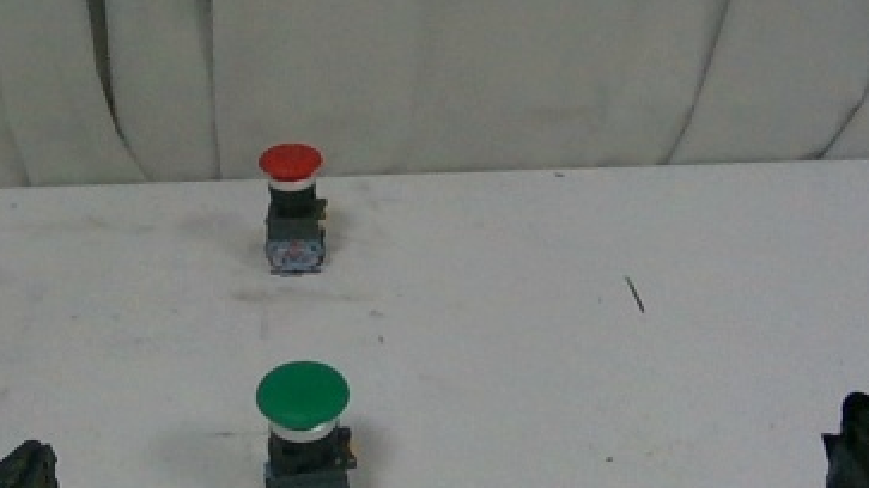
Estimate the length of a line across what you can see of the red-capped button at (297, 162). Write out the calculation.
True size ≈ 3.7 cm
Edges: (259, 162), (321, 162)
Size in pixels = 321 - 259 = 62 px
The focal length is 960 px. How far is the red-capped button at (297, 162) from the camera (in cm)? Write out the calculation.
Distance = focal length × true size / size in pixels = 960 × 3.7 / 62 = 57.3 cm
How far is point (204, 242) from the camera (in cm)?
64.0
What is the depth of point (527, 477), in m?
0.449
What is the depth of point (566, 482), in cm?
44.7
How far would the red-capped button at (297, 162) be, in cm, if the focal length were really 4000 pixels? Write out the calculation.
Distance = focal length × true size / size in pixels = 4000 × 3.7 / 62 = 238.7 cm
